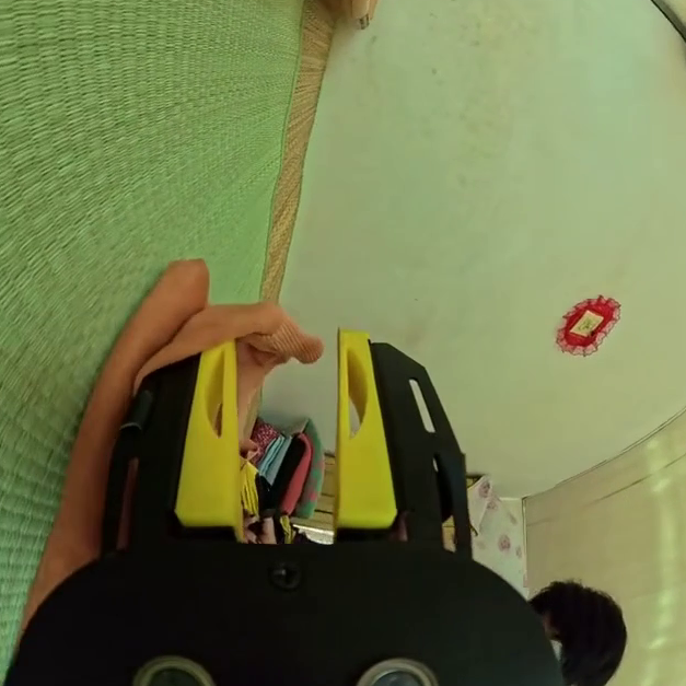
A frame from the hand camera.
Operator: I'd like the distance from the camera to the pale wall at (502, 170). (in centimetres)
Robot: 73.7 cm, roughly.
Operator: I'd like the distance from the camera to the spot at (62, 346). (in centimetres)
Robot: 9.8 cm, roughly.
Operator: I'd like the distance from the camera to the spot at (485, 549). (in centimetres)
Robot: 190.2 cm, roughly.
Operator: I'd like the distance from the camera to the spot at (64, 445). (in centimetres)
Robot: 10.9 cm, roughly.
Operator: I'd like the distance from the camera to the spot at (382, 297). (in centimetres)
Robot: 109.4 cm, roughly.
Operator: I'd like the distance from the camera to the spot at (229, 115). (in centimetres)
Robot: 20.5 cm, roughly.
